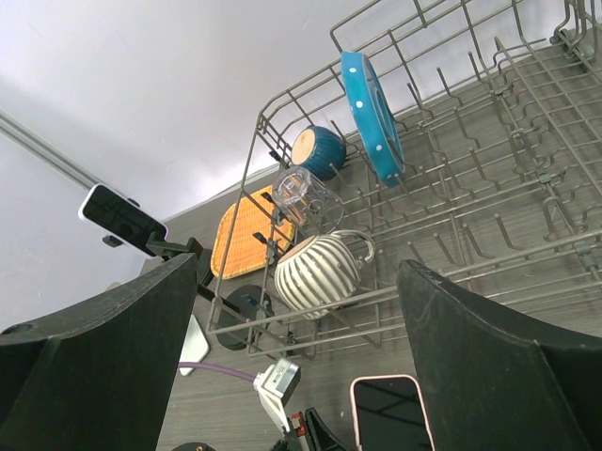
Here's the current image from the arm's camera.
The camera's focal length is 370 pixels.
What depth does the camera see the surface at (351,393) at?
Its depth is about 39.2 cm.

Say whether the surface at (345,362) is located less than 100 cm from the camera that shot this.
Yes

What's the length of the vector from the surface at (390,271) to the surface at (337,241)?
Roughly 11.3 cm.

